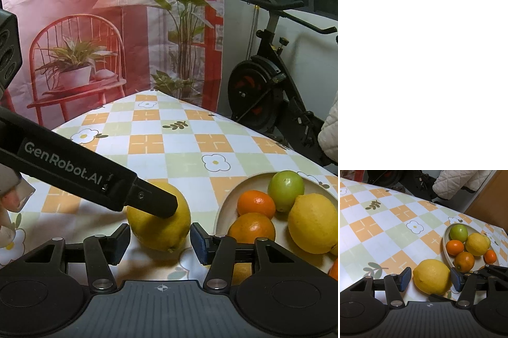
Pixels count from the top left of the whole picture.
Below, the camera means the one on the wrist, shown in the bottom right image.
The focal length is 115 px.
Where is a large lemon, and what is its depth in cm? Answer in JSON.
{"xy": [432, 276], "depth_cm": 15.1}
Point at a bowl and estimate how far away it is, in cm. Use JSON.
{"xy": [445, 244], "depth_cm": 25.1}
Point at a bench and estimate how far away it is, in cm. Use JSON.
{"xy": [371, 237], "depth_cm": 20.0}
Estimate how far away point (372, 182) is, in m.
1.001
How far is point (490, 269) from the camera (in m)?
0.168
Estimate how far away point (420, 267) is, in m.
0.162
